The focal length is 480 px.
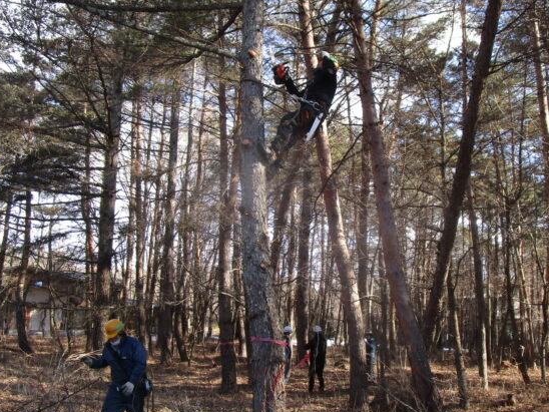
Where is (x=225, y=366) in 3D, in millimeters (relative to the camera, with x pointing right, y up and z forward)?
(-1141, -3824, 11437)

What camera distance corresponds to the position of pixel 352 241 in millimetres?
18391

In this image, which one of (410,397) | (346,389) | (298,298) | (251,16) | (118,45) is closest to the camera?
(251,16)

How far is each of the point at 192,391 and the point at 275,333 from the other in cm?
734

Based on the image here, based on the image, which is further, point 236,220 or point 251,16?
point 236,220

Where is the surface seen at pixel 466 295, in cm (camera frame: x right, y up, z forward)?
(1219, -566, 2951)

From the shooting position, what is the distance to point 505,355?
24.5m

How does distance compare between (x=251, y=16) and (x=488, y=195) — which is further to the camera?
(x=488, y=195)

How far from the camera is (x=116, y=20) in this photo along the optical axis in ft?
17.1

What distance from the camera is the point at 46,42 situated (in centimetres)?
1159

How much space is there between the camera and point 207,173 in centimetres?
1695

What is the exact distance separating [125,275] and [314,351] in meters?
12.8

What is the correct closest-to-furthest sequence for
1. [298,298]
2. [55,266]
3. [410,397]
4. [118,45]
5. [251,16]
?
[251,16]
[410,397]
[118,45]
[298,298]
[55,266]

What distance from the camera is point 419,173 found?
1162 cm

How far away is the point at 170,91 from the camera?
13.3 metres

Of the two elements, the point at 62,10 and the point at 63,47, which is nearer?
the point at 62,10

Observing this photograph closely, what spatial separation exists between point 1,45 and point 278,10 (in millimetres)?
8101

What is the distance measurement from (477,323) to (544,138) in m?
5.02

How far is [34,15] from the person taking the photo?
8838 mm

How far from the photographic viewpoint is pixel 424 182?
1226 centimetres

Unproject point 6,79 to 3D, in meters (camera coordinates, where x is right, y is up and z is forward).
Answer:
(-8.20, 3.87, 15.52)

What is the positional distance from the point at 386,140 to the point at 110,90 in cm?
810

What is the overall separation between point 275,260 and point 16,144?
311 inches
